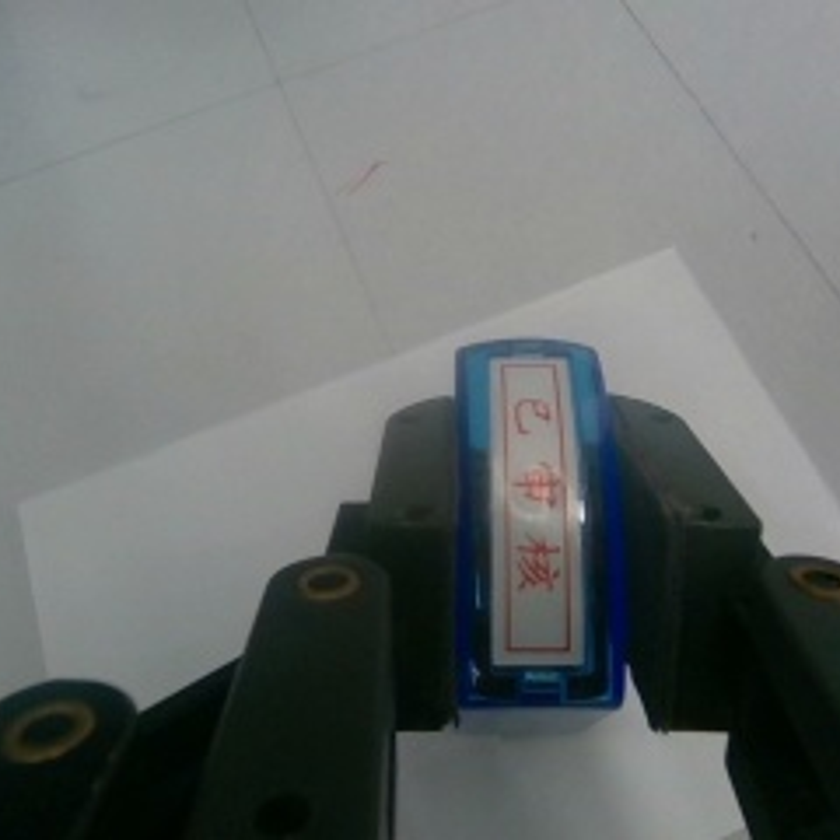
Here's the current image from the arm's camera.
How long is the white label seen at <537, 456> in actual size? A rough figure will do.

About 3cm, I think.

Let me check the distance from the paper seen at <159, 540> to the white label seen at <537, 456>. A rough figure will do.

My estimate is 10cm.

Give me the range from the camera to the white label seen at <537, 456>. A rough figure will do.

Around 8cm.

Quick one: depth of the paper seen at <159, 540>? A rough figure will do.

About 15cm from the camera.

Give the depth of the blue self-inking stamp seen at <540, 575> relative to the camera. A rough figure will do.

The depth is 8cm.

